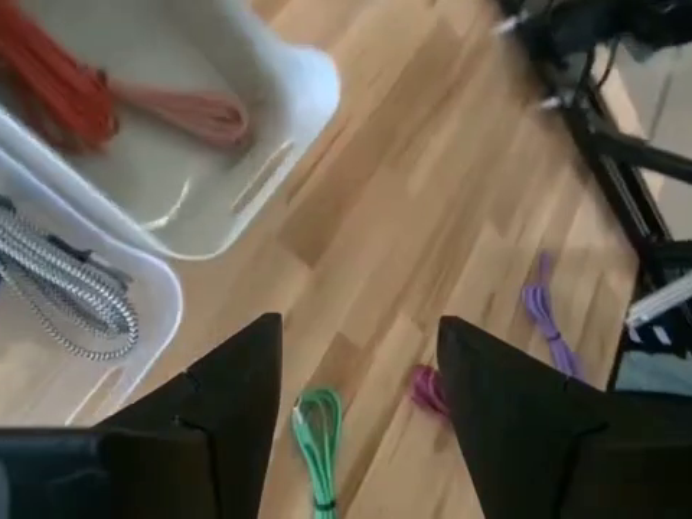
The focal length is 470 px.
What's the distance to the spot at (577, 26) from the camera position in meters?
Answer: 0.496
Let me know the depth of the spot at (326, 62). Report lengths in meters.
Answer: 0.256
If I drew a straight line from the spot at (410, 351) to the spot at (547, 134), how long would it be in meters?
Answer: 0.336
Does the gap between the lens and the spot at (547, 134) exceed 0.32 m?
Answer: yes
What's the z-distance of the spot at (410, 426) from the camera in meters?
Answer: 0.389
